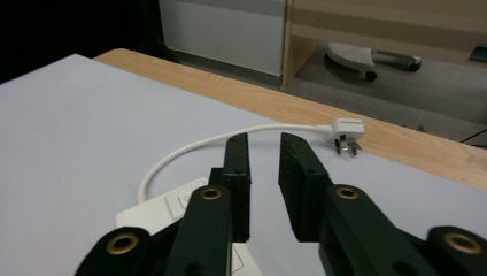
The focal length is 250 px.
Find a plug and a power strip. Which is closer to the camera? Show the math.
Plug: pixel (347, 132), depth ≈ 27.4 cm
Power strip: pixel (151, 215), depth ≈ 20.9 cm
Comparison: 20.9 < 27.4
Answer: power strip
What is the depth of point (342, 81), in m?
1.57
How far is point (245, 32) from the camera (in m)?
1.46
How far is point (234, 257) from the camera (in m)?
0.18
